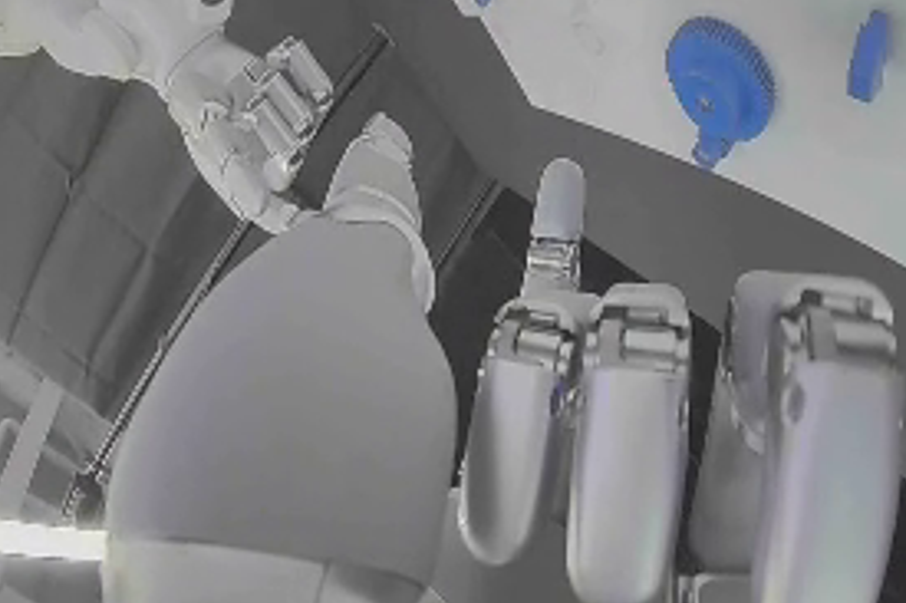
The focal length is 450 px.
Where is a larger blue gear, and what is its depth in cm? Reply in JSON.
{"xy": [723, 80], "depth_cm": 18.1}
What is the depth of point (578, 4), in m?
0.258
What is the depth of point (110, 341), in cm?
107.1
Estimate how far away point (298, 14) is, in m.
1.060
